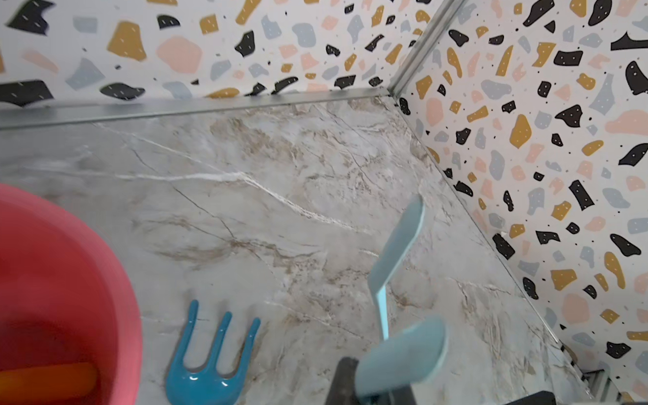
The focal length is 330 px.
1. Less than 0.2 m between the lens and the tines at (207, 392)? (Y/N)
N
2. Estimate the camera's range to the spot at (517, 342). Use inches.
Its depth is about 21 in.
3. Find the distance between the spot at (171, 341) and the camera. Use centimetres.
Somewhere near 36 cm.
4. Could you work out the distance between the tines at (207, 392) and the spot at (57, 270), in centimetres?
Around 18 cm, point to point.
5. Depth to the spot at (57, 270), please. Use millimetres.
The spot at (57, 270) sits about 245 mm away.
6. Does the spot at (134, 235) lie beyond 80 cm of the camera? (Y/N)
N
